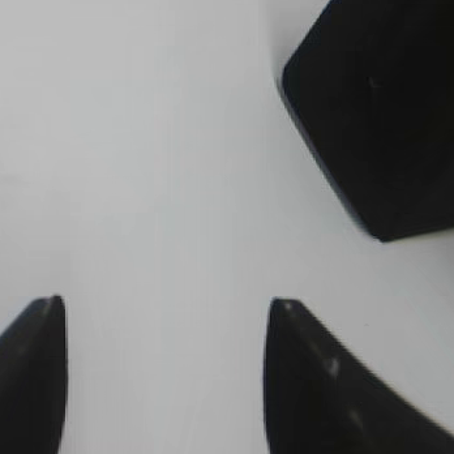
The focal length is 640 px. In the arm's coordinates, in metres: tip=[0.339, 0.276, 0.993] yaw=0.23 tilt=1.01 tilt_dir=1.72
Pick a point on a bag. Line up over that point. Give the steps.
Bag: pixel (428, 88)
Where the gripper would land: below the picture
Offset right in the picture ≈ 0.170 m
Offset up in the picture ≈ 0.217 m
Picture right, in the arm's axes = (cos(yaw), sin(yaw)) = (cos(0.23), sin(0.23)) = (0.974, 0.228)
Picture up, in the arm's axes = (-sin(yaw), cos(yaw)) = (-0.228, 0.974)
Move = offset right · picture right + offset up · picture up = 0.170 · (0.974, 0.228) + 0.217 · (-0.228, 0.974) = (0.116, 0.250) m
New position = tip + move = (0.339, 0.276) + (0.116, 0.250) = (0.455, 0.526) m
Length of the move = √(0.116² + 0.250²) = 0.276 m
Lined up before the move (within 0.02 m)? 0.276 ≥ 0.02, so no
